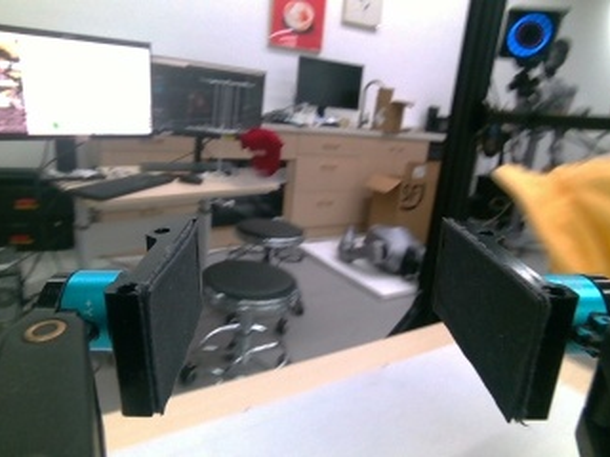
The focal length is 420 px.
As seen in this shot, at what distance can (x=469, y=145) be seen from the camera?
1.45 m

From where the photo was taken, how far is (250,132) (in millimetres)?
1740

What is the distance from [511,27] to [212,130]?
3.933 feet

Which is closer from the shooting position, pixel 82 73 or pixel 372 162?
pixel 82 73

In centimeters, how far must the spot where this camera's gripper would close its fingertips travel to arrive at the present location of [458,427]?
43.3

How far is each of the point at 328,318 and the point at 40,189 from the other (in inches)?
72.63

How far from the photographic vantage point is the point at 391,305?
2.27 meters

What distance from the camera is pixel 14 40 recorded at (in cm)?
126.5

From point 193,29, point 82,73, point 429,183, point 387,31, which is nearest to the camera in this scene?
point 82,73

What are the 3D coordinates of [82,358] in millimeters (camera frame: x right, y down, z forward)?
(-35, 21, 63)

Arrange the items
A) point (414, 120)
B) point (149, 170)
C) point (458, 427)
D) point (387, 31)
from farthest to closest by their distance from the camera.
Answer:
point (414, 120) > point (387, 31) > point (149, 170) > point (458, 427)

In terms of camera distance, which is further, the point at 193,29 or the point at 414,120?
the point at 414,120

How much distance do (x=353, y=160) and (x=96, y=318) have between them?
3.28m

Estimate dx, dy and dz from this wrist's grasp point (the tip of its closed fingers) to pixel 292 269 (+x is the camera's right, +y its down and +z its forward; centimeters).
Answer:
(-8.6, 25.2, 251.6)

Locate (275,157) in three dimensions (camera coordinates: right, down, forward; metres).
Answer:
(-0.125, -0.297, 1.716)

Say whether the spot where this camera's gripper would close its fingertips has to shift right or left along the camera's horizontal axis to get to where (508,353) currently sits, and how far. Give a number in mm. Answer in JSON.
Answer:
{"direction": "right", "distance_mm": 39}

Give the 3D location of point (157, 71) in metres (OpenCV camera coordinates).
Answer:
(-0.621, -0.660, 1.694)

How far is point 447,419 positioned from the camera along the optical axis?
46.5cm

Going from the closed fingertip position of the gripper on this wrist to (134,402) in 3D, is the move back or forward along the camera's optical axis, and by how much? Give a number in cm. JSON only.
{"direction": "back", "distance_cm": 3.4}

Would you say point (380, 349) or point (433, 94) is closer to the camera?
point (380, 349)

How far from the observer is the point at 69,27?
2.46 m

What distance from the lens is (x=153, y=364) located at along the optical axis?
0.08 m

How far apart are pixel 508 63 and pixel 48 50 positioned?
147.6cm

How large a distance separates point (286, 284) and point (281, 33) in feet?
8.58

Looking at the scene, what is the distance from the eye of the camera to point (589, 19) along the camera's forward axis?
178.52 inches

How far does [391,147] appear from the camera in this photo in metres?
3.47

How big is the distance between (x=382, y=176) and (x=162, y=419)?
3086mm
